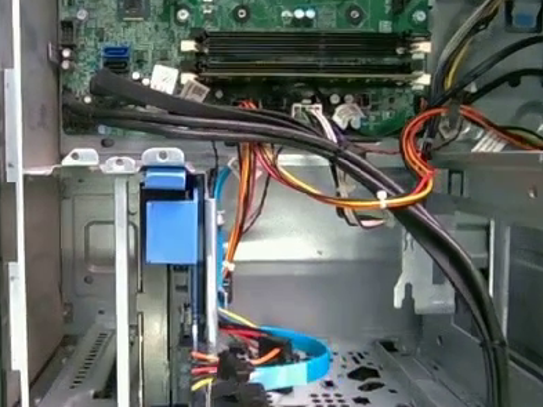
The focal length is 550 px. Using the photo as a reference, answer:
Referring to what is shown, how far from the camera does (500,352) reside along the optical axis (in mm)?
268

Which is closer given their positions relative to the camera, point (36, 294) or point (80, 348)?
point (36, 294)

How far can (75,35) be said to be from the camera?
1.110 ft

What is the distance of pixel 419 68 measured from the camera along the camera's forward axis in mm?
357

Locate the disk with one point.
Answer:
(169, 229)

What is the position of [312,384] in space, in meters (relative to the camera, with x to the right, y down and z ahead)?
(0.024, 0.109, 0.337)

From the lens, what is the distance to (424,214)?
0.299 m

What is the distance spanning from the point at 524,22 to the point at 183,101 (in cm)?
25.3

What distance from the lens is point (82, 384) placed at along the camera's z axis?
27.6 centimetres

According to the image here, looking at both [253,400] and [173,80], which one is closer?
[253,400]

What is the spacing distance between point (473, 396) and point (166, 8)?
0.301 meters

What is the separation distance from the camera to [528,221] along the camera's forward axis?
269 millimetres

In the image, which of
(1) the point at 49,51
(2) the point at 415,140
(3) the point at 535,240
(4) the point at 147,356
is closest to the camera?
(4) the point at 147,356

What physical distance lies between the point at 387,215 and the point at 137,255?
185mm

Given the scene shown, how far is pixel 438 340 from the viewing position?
1.220 ft

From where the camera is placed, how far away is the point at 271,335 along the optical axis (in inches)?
9.99

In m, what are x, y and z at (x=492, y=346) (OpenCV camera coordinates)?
(0.102, 0.067, 0.269)

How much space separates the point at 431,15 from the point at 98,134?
0.240 metres

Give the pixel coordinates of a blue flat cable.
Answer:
(317, 363)
